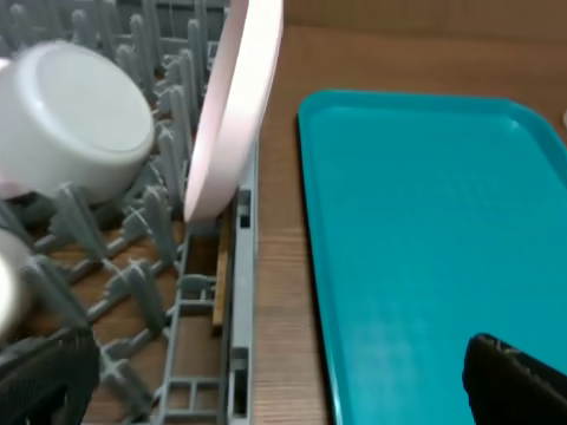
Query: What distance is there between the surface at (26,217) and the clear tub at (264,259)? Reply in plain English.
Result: I'd need a view that shows the clear tub, and this one doesn't.
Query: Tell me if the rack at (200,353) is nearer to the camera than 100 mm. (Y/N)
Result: N.
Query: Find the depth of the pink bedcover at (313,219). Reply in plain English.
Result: This image doesn't seem to have a pink bedcover in it.
